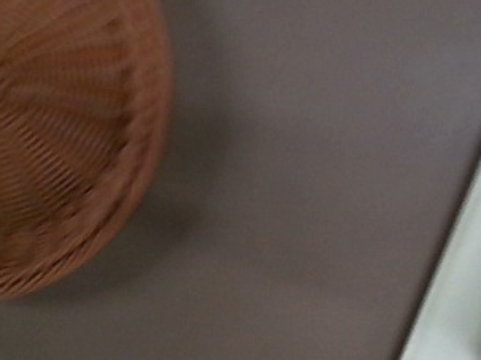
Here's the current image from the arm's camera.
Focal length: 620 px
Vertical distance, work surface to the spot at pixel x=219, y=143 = 0.0 centimetres
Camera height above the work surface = 43.4 centimetres
